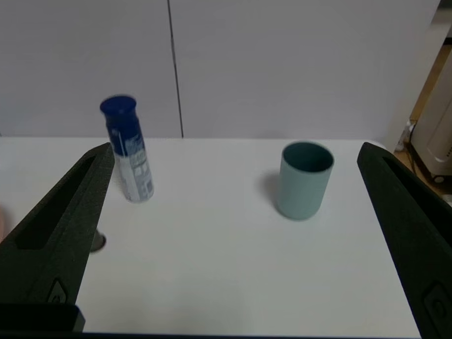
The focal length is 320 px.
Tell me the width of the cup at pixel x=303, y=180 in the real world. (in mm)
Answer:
roughly 65 mm
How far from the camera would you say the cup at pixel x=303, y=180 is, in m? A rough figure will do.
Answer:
roughly 0.42 m
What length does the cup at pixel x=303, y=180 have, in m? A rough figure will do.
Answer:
roughly 0.12 m
